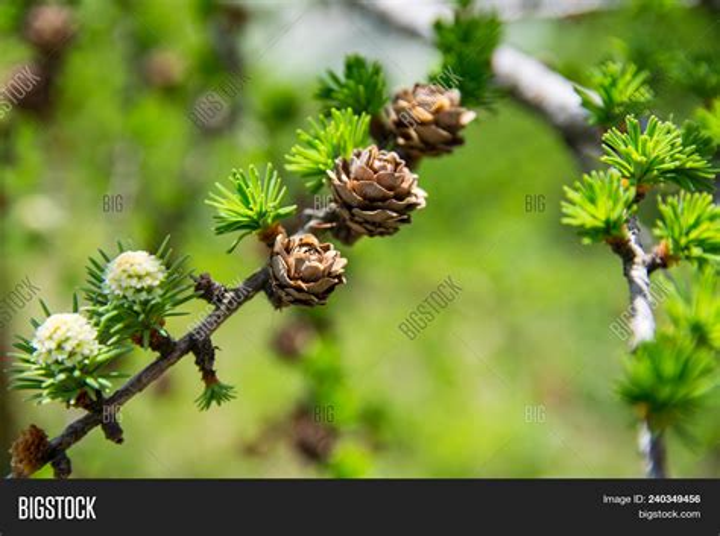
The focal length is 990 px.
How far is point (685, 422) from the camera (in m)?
0.192
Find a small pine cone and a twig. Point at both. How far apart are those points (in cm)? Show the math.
Small pine cone: at (374, 193), depth ≈ 21.9 cm
Twig: at (160, 365), depth ≈ 21.4 cm
Difference in the image plane ≈ 6.0 cm
Depth difference = 21.9 - 21.4 = 0.5 cm
Distance = √(difference in the image plane² + depth difference²) = √(6.0² + 0.5²) = 6.0 cm
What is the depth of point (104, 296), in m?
0.221
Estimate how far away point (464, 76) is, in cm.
25.5
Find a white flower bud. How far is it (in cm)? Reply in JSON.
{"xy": [66, 339], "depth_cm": 21.2}
